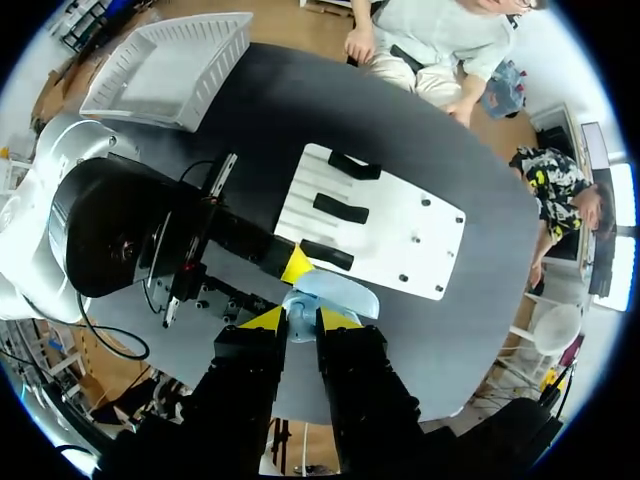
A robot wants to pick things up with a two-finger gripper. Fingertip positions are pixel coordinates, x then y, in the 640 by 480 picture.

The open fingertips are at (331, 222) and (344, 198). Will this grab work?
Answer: Yes

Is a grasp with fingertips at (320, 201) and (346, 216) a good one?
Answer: No

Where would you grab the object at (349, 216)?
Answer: [[332, 225], [342, 195]]

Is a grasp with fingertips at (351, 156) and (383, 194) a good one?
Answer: No

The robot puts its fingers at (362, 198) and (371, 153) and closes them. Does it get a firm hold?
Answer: Yes

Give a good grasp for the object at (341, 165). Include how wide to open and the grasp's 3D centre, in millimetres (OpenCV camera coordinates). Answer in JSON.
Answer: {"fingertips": [[346, 183], [354, 156]], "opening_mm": 43, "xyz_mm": [58, -87, 276]}

